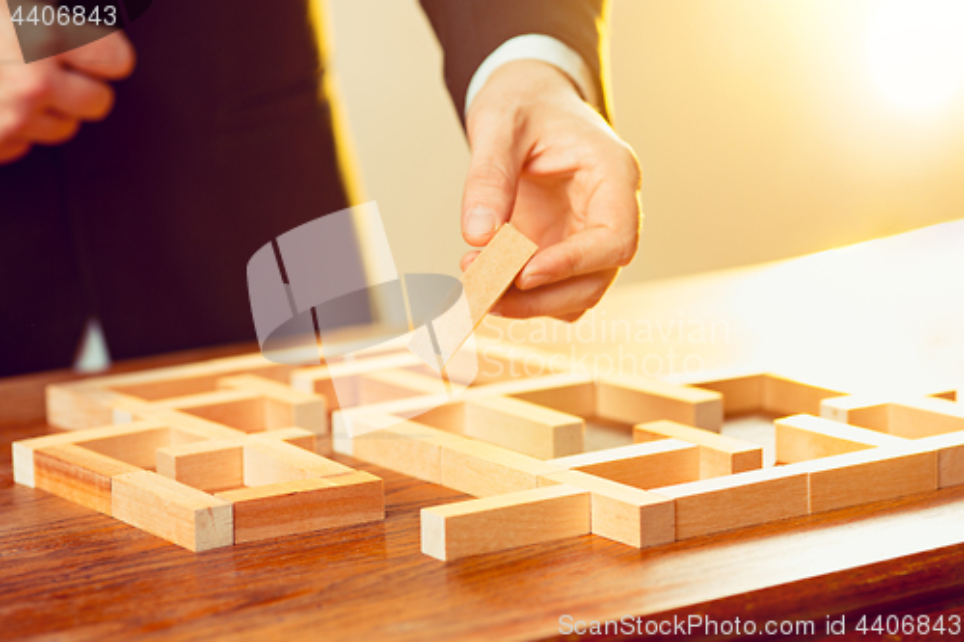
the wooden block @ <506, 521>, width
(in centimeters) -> 2 cm
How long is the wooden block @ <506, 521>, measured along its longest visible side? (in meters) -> 0.07 m
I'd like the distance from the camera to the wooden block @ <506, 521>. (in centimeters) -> 63 cm
